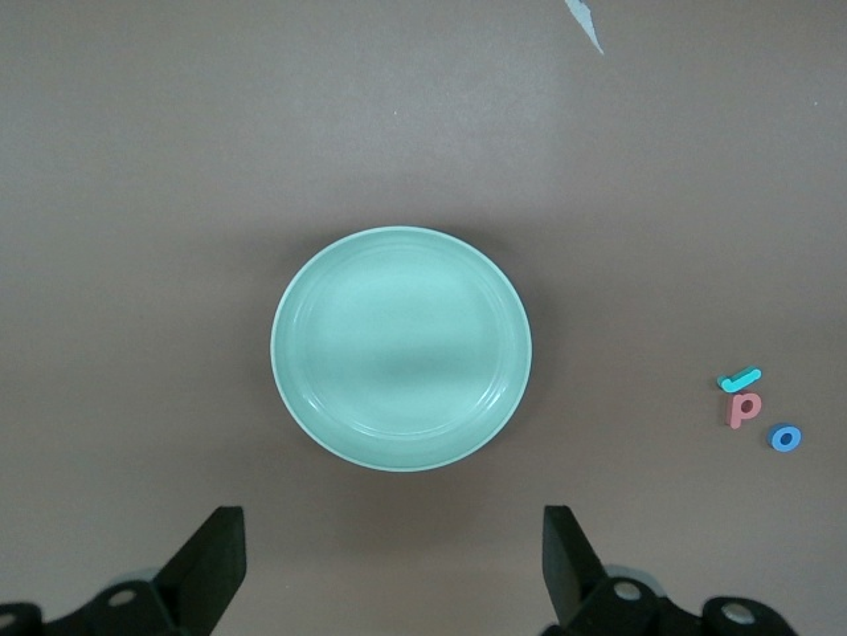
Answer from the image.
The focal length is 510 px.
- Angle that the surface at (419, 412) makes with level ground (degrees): 5
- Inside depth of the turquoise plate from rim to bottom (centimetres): 2.1
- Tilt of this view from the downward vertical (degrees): 16
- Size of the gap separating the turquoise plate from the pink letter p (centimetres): 18.0
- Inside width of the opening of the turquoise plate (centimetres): 18.7
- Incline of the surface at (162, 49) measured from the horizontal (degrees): 0
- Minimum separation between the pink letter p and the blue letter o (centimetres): 2.4
